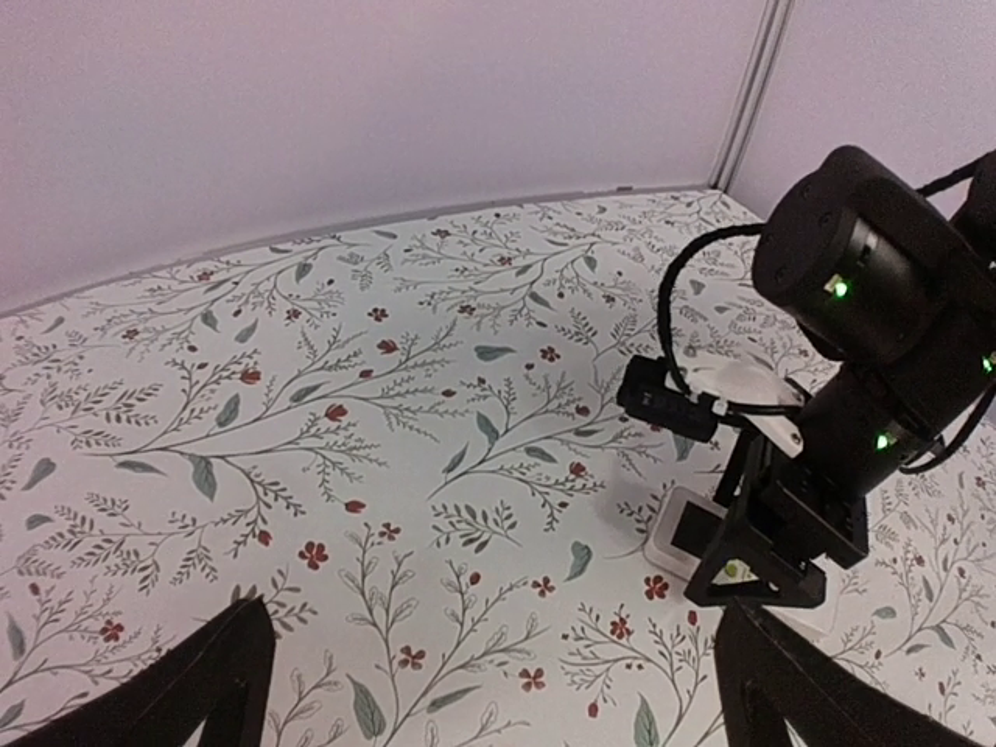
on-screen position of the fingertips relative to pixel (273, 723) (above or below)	Above.
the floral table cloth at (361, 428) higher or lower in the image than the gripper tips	Higher.
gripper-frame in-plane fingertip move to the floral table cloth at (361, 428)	88 millimetres left, 94 millimetres down.
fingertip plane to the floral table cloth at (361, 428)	230 millimetres.
